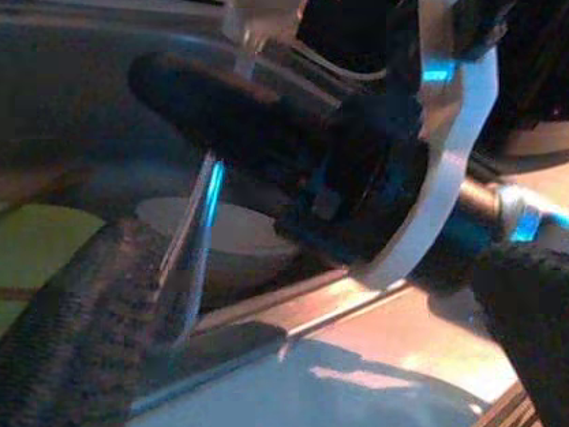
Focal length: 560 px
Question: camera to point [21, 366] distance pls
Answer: The depth is 6.3 centimeters.

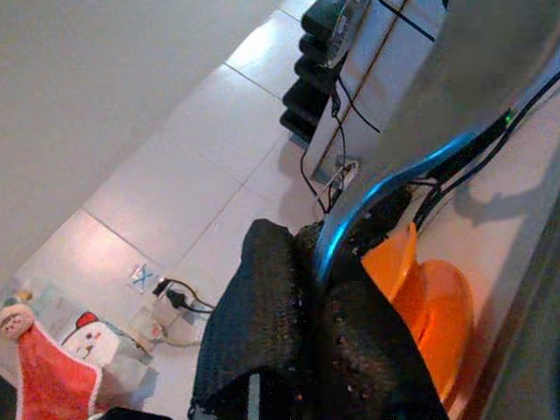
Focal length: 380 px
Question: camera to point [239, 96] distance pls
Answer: The depth is 102.5 centimeters.

